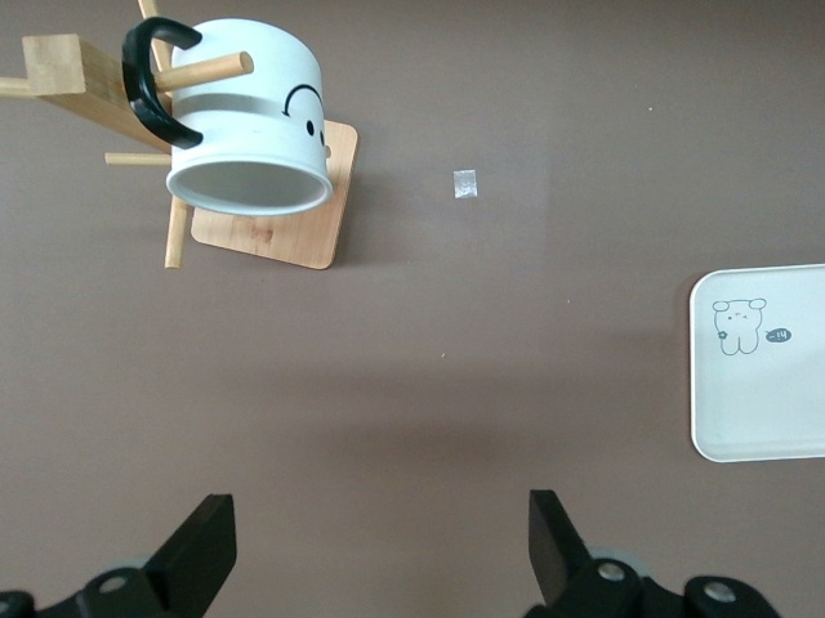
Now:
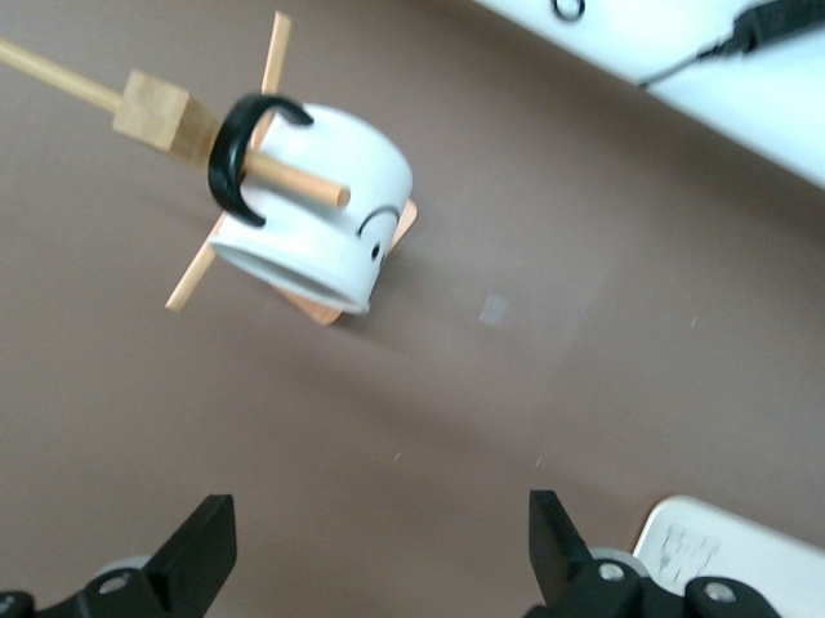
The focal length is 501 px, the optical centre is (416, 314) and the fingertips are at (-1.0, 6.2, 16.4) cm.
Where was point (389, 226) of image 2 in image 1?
[314, 104]
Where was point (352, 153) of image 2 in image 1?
[246, 45]
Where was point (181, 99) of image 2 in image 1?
[73, 42]
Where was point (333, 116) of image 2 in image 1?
[217, 24]
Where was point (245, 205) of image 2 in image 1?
[181, 126]
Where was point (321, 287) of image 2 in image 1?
[281, 185]
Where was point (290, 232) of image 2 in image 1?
[225, 133]
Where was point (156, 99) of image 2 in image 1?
[53, 52]
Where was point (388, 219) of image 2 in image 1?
[309, 95]
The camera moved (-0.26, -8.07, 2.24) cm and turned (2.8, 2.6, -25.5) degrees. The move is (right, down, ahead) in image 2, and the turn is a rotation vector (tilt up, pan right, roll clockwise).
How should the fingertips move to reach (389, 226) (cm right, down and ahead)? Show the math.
Same point in image 1: (314, 104)
Lens distortion: small
Without the rotation = (314, 104) rotated by (-2.8, -2.6, 25.5) degrees = (387, 103)
Disparity in y = 103 - 226 = -123 px
Pixels from centre = 103 - 314 = -211 px
Depth = (focal length · move down - pixels from centre · move ahead) / disparity = (501 · (-8.07) - (-211) · 2.24) / (-123) = (-4043.07 - (-472.64)) / (-123) = -3570.43 / (-123) = 29.0 cm
Right of the camera = (x - centre x) · depth / focal length = (389 - 416) · 29.0 / 501 = -1.6 cm
Down from the camera = (y - centre y) · depth / focal length = (226 - 314) · 29.0 / 501 = -5.1 cm
From the fingertips = (right, down, depth) - fingertips = (-1.6, -5.1, 29.0) - (-1.0, 6.2, 16.4) = (-0.6, -11.3, 12.6) cm
Between the fingers? no
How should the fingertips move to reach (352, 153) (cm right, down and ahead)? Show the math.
Same point in image 1: (246, 45)
Lens distortion: small
Without the rotation = (246, 45) rotated by (-2.8, -2.6, 25.5) degrees = (352, 22)
Disparity in y = 22 - 153 = -131 px
Pixels from centre = 22 - 314 = -292 px
Depth = (focal length · move down - pixels from centre · move ahead) / disparity = (501 · (-8.07) - (-292) · 2.24) / (-131) = (-4043.07 - (-654.08)) / (-131) = -3388.99 / (-131) = 25.9 cm
Right of the camera = (x - centre x) · depth / focal length = (352 - 416) · 25.9 / 501 = -3.3 cm
Down from the camera = (y - centre y) · depth / focal length = (153 - 314) · 25.9 / 501 = -8.3 cm
From the fingertips = (right, down, depth) - fingertips = (-3.3, -8.3, 25.9) - (-1.0, 6.2, 16.4) = (-2.3, -14.5, 9.5) cm
Between the fingers? no
